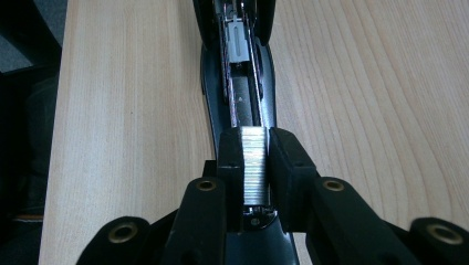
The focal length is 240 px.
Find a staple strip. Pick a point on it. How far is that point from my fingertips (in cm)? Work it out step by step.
Where the fingertips would meet: pixel (253, 146), depth ≈ 11.2 cm
Staple strip: pixel (254, 162), depth ≈ 9.7 cm
Forward = object depth − fingertip depth = 9.7 − 11.2 = -1.5 cm
Right of the fingertips ≈ 0.0 cm
Down from the fingertips ≈ 0.6 cm
Distance = √(forward² + right² + down²) = √((-1.5)² + 0.0² + 0.6²) = 1.6 cm
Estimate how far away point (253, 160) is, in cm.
9.7
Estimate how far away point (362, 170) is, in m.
0.16
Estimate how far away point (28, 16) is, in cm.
32.0
